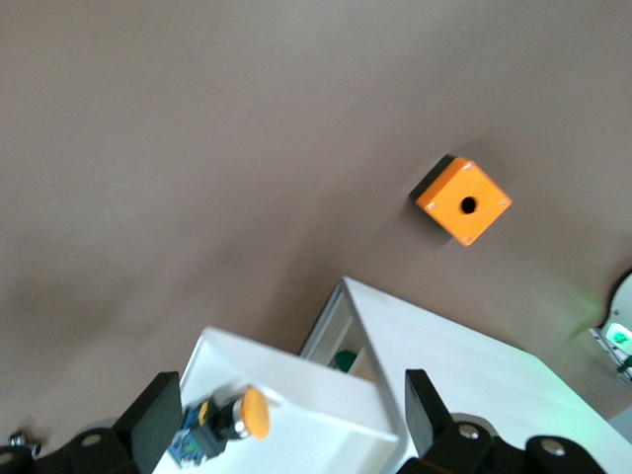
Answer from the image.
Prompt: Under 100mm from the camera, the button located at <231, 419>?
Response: no

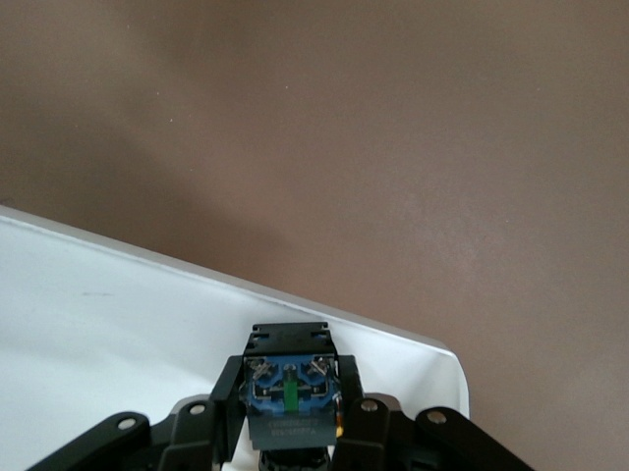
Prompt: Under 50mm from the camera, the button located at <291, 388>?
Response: no

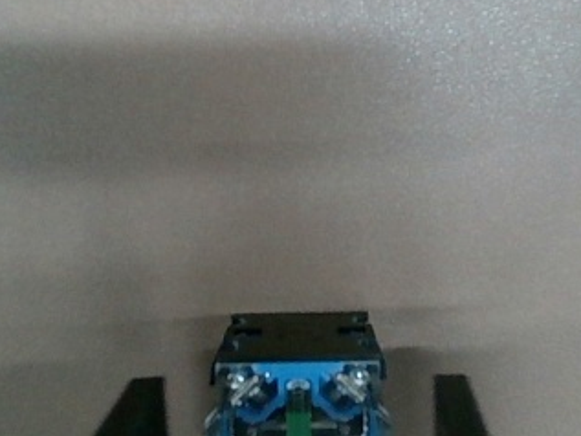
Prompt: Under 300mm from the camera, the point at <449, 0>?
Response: yes

